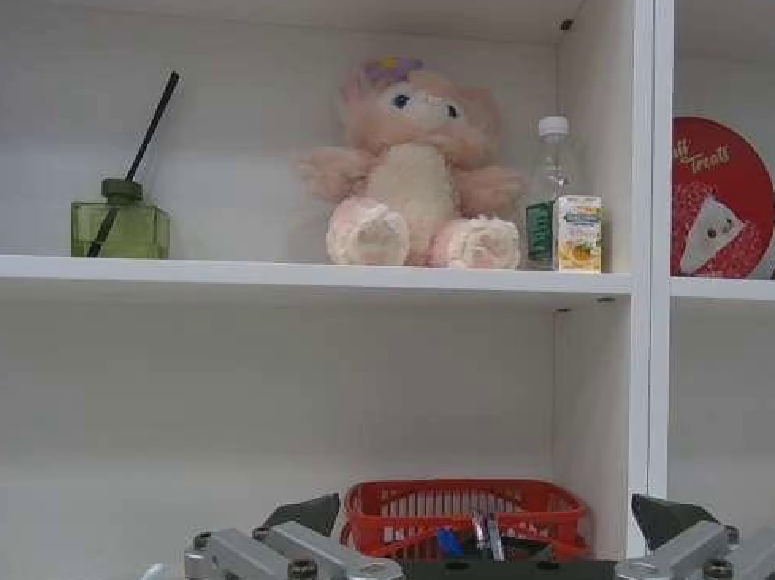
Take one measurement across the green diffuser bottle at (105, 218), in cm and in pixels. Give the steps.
Real size ≈ 9.7 cm
Opposite edges: (72, 218), (167, 218)
Size in pixels = 167 - 72 = 95 px
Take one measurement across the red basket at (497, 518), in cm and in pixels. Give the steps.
Real size ≈ 22.5 cm
Opposite edges: (347, 518), (580, 518)
Size in pixels = 580 - 347 = 233 px
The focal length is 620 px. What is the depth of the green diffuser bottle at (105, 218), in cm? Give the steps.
Depth = focal length × real size / size in pixels = 620 × 9.7 / 95 = 63.3 cm
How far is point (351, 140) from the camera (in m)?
0.677
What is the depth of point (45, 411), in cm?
69.6
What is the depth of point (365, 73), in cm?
68.6
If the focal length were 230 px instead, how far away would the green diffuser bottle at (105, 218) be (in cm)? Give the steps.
Depth = focal length × real size / size in pixels = 230 × 9.7 / 95 = 23.5 cm
